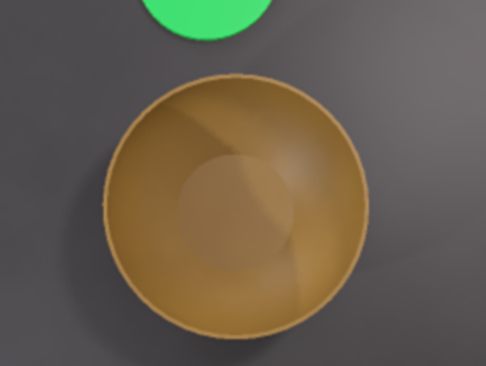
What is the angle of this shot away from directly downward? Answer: 7 deg
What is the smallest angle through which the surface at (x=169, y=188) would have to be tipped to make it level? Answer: 38 deg
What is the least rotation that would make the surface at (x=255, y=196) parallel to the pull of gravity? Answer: 90 deg
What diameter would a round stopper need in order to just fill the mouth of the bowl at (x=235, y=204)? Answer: 5 in
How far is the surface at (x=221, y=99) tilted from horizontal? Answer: 60 deg
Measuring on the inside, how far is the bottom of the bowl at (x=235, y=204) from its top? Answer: 2 in
